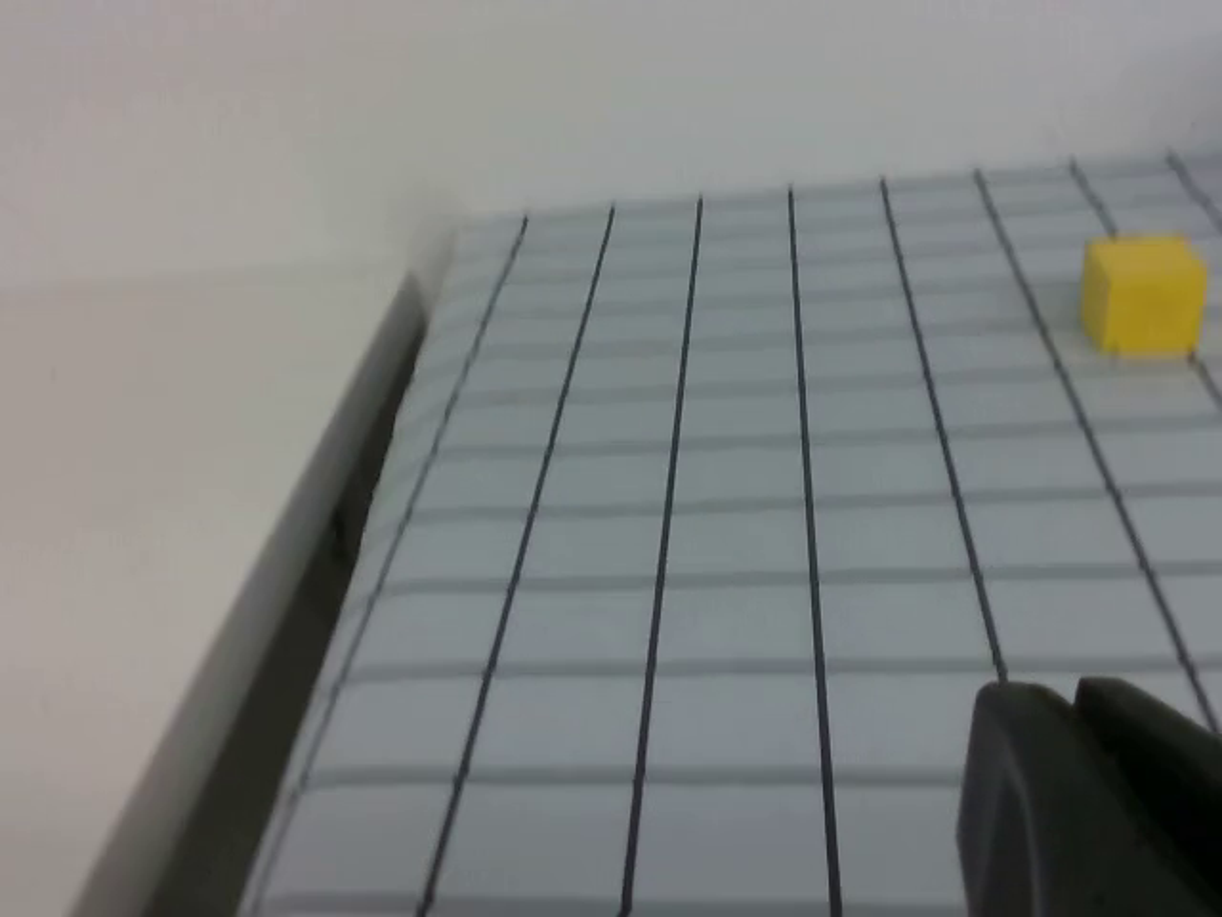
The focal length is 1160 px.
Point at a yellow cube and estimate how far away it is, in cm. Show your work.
Position in the image: (1142, 281)
Edges: (1143, 237), (1143, 354)
Apparent size = 354 - 237 = 117 px
Real size ~ 4.6 cm
Distance from the camera = focal length * real size / apparent size = 1160 * 4.6 / 117 = 45.6 cm
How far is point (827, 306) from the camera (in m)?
0.523
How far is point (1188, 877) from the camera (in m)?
0.077
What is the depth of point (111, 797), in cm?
34.7
